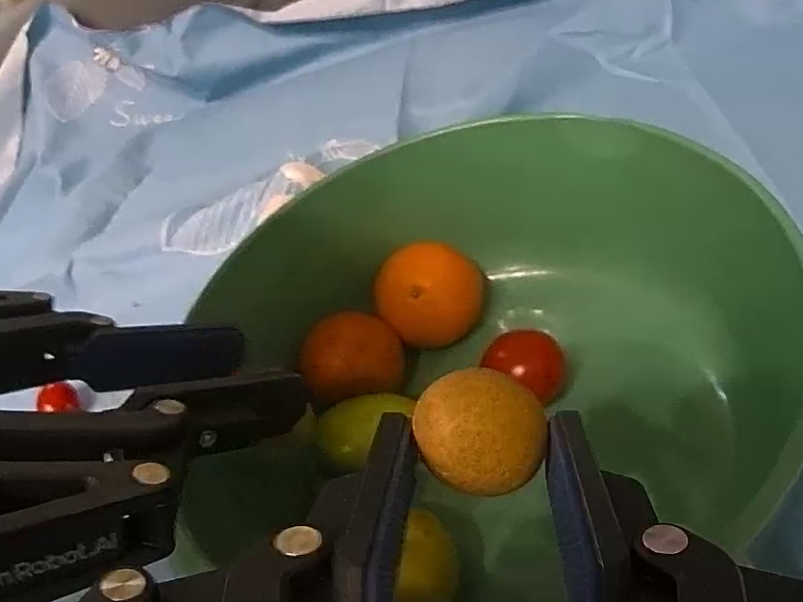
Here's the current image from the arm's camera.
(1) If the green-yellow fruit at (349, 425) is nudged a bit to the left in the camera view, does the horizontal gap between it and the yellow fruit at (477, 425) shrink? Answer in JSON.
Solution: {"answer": "no"}
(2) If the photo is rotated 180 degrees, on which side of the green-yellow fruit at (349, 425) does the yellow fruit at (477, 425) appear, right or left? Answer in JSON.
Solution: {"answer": "left"}
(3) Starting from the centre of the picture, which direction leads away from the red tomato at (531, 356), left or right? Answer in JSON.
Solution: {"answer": "left"}
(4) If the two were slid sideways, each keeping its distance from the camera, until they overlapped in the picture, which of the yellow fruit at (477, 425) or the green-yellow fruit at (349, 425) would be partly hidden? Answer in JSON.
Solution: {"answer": "the green-yellow fruit"}
